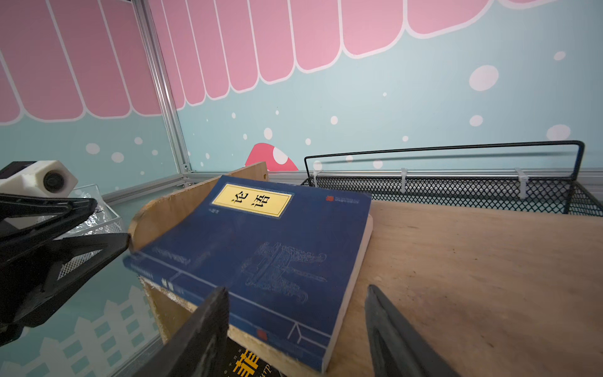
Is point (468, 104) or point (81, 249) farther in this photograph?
point (468, 104)

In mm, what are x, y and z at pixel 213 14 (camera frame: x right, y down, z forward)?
(-209, -393, 532)

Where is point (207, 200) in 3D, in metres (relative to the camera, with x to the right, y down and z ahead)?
(-0.104, 0.022, 0.247)

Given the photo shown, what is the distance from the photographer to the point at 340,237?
6.43 inches

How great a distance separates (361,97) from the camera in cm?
39.3

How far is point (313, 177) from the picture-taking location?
44.2 cm

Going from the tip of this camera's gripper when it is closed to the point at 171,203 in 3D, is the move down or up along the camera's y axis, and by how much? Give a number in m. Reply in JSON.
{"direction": "up", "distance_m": 0.028}

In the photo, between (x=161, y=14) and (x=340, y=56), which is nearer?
(x=340, y=56)

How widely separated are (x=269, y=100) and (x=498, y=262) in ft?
1.572

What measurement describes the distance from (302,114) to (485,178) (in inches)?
13.16

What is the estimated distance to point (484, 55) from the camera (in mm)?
288

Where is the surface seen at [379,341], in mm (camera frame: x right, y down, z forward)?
(29, 53, 74)

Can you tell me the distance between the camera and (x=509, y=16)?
0.267 metres

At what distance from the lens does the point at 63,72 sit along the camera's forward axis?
524mm

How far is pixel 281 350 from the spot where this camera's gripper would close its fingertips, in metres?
0.036

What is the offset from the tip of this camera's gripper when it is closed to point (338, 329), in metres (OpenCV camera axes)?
(0.024, 0.025, 0.020)

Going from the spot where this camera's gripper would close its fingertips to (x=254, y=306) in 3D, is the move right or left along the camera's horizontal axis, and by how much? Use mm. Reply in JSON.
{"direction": "left", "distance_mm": 25}

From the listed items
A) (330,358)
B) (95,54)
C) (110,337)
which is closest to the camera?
(330,358)

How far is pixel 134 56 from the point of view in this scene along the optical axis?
64.2 centimetres

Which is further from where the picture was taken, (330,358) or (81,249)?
(81,249)

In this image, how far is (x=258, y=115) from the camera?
1.765 ft

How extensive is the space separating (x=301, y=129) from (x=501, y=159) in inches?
13.55

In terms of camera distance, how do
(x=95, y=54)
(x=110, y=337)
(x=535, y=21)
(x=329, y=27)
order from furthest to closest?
(x=110, y=337)
(x=95, y=54)
(x=329, y=27)
(x=535, y=21)

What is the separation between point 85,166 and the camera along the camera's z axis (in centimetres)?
55.8

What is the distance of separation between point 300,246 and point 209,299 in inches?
3.55

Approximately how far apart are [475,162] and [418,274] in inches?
10.66

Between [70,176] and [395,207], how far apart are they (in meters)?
0.361
